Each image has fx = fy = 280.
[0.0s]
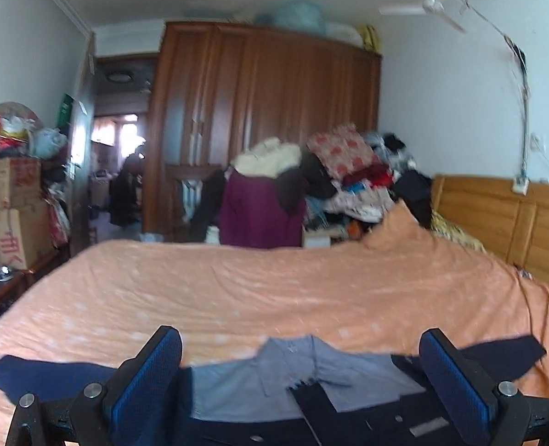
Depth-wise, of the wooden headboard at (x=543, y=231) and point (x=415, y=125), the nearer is the wooden headboard at (x=543, y=231).
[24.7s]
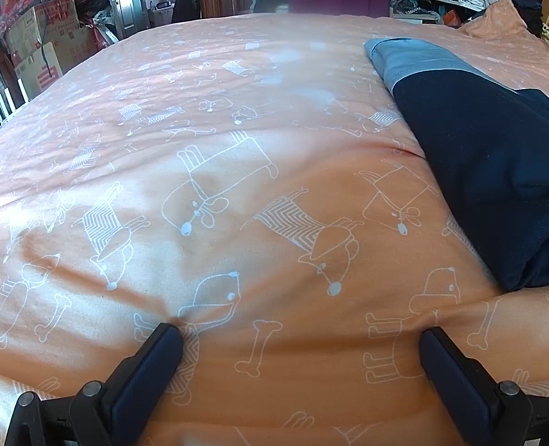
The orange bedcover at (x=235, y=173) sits 16 centimetres from the camera.
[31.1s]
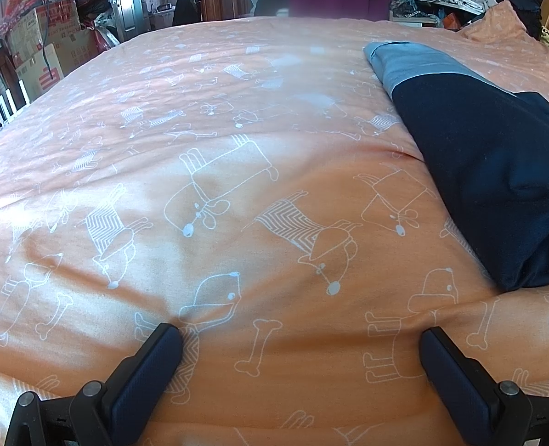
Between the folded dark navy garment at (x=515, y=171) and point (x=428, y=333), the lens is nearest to point (x=428, y=333).
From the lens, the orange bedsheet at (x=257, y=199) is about 15 centimetres away.
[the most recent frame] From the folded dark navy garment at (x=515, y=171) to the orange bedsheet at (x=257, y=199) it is 15 centimetres.
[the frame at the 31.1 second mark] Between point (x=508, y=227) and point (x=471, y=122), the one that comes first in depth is point (x=508, y=227).
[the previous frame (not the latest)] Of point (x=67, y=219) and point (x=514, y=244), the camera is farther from point (x=67, y=219).
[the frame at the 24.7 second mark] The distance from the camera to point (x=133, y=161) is 17 centimetres.
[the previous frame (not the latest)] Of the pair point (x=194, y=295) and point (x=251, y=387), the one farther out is point (x=194, y=295).
